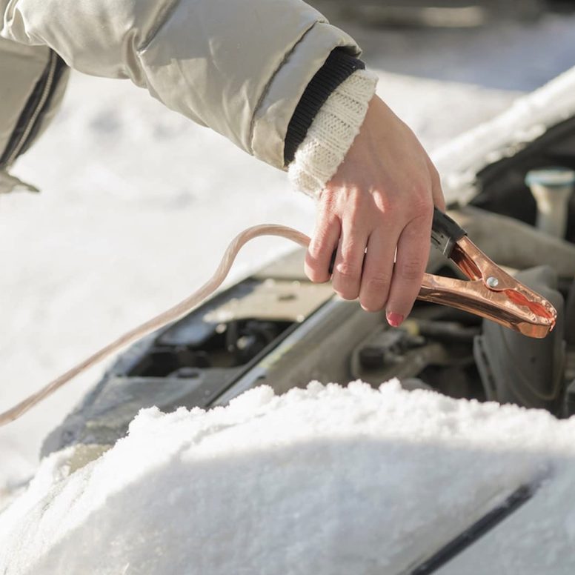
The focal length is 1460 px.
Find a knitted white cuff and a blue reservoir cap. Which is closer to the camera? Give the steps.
Knitted white cuff: pixel (332, 133), depth ≈ 76.7 cm
Blue reservoir cap: pixel (550, 178), depth ≈ 133.1 cm
Compare the depths: 76.7 < 133.1
Closer: knitted white cuff
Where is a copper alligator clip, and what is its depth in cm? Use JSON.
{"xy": [484, 285], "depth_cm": 84.3}
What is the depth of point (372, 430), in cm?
72.5
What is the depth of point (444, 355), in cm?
117.8
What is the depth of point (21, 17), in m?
0.832
